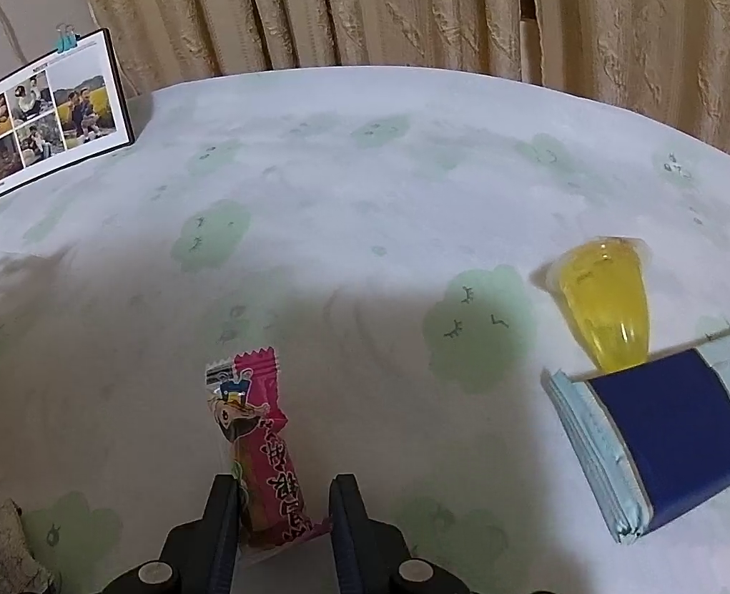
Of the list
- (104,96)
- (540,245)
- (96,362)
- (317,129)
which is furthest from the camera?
(104,96)

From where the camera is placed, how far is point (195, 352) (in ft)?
0.556

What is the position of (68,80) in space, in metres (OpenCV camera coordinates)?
(-0.303, -0.259, 0.362)

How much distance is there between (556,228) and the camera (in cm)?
22.1

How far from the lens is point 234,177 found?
0.958ft

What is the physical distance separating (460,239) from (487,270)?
2.6cm

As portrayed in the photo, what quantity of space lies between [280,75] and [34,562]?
17.21 inches

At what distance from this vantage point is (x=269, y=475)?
11.2 cm

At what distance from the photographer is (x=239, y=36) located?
31.89 inches

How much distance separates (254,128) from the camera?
369mm

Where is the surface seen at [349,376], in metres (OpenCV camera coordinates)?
(-0.006, 0.028, 0.156)

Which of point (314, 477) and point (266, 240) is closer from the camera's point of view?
point (314, 477)

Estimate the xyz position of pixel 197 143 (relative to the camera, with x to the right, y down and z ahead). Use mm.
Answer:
(-143, -144, 360)

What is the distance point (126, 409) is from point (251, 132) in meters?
0.286

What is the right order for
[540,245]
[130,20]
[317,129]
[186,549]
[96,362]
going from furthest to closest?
[130,20] > [317,129] > [540,245] > [96,362] > [186,549]

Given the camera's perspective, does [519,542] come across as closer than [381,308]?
Yes

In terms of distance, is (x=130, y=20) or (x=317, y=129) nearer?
(x=317, y=129)

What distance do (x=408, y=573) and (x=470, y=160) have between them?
0.859 feet

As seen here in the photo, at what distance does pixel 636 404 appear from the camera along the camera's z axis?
4.75 inches

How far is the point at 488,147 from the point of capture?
0.978 feet

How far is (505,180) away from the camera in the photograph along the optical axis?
0.260 meters

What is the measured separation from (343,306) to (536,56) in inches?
29.04

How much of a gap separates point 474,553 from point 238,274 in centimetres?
16.0
